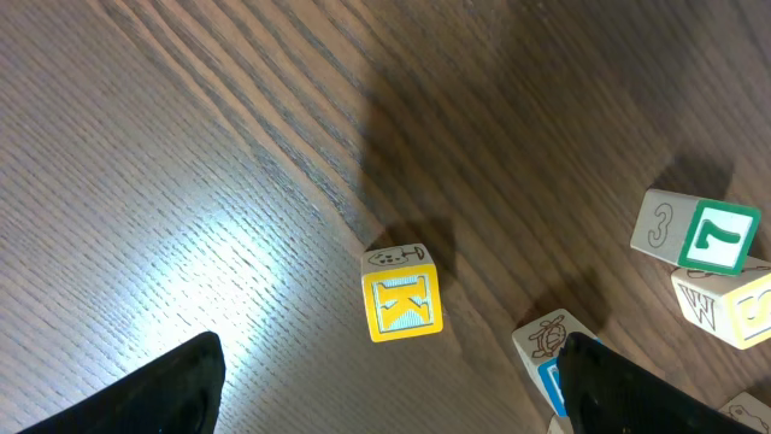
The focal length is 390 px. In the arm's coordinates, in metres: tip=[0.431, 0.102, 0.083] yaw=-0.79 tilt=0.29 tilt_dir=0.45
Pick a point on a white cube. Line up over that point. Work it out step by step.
White cube: at (539, 338)
Going straight down, the gripper lands at: (371, 276)
Offset right in the picture ~ 0.079 m
Offset up in the picture ~ -0.038 m
Picture right, in the arm's axes = (cos(yaw), sin(yaw)) = (cos(-0.79), sin(-0.79)) = (0.704, -0.710)
Picture up, in the arm's axes = (-sin(yaw), cos(yaw)) = (0.710, 0.704)
Move = offset right * picture right + offset up * picture up = 0.079 * (0.704, -0.710) + (-0.038) * (0.710, 0.704) = (0.029, -0.083) m
Goal = tip + move = (0.431, 0.102) + (0.029, -0.083) = (0.460, 0.019) m
Length of the move = sqrt(0.029**2 + (-0.083)**2) = 0.088 m
Lined up to begin with (within 0.02 m)? 0.088 >= 0.02, so no
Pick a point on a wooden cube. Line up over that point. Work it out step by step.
Wooden cube: at (694, 230)
Going straight down, the gripper lands at: (371, 276)
Offset right in the picture ~ 0.133 m
Offset up in the picture ~ 0.018 m
Picture right, in the arm's axes = (cos(yaw), sin(yaw)) = (cos(-0.79), sin(-0.79)) = (0.704, -0.710)
Picture up, in the arm's axes = (-sin(yaw), cos(yaw)) = (0.710, 0.704)
Move = offset right * picture right + offset up * picture up = 0.133 * (0.704, -0.710) + 0.018 * (0.710, 0.704) = (0.106, -0.082) m
Goal = tip + move = (0.431, 0.102) + (0.106, -0.082) = (0.537, 0.020) m
Length of the move = sqrt(0.106**2 + (-0.082)**2) = 0.134 m
Lined up to begin with (within 0.02 m)? 0.134 >= 0.02, so no
